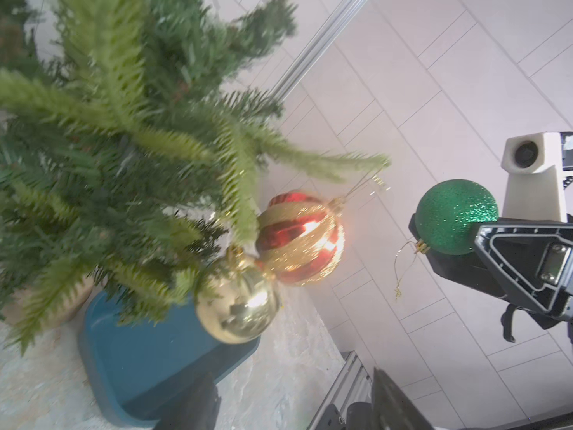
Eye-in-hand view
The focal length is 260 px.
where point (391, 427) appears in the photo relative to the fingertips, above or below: Below.
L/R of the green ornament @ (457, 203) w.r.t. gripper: Right.
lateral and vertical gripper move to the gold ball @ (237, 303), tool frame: 3.7 centimetres to the left and 2.3 centimetres down.
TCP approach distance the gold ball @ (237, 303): 6.0 centimetres.
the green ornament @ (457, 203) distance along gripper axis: 11.6 centimetres.
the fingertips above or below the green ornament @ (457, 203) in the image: Below.
